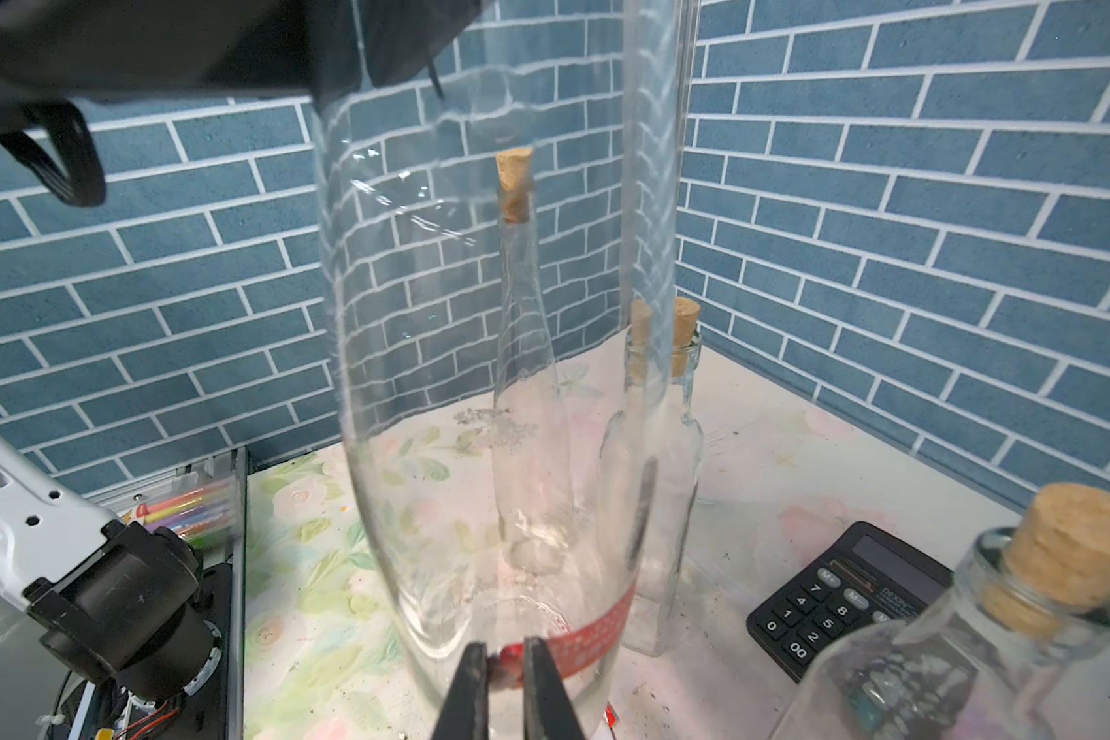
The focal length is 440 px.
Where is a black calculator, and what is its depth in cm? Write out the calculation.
Location: (873, 580)
Edges: (777, 663), (910, 547)
Span in the image = sqrt((910 - 777)^2 + (663 - 547)^2) = 176 px
Real span: about 14.9 cm
Depth = focal length * real span / span in the image = 440 * 14.9 / 176 = 37.2 cm
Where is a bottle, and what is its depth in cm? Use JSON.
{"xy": [916, 700], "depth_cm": 14.7}
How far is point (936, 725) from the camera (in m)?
0.144
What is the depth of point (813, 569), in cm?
38.6
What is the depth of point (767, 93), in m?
0.553
